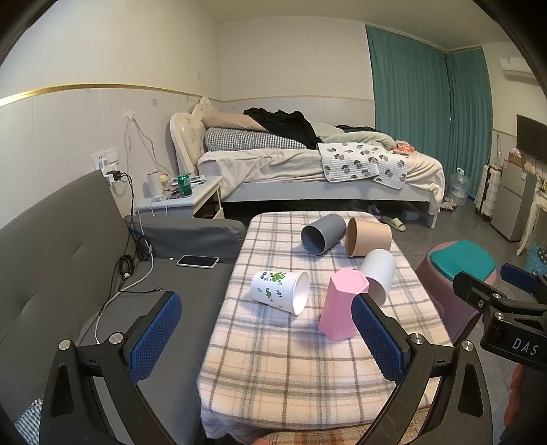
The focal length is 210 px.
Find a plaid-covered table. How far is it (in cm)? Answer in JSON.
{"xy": [294, 373], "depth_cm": 23.3}
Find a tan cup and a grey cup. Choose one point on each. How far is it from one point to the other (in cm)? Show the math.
Tan cup: at (369, 238), depth ≈ 39.8 cm
Grey cup: at (323, 234), depth ≈ 43.0 cm
Gap in the image plane ≈ 9.4 cm
Depth gap = 43.0 − 39.8 = 3.2 cm
Straight-line distance = √(gap in the image plane² + depth gap²) = √(9.4² + 3.2²) = 9.9 cm
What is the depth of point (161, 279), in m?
0.713
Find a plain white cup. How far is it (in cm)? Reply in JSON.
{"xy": [378, 274], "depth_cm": 29.2}
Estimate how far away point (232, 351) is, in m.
0.270
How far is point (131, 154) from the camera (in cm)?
94.0
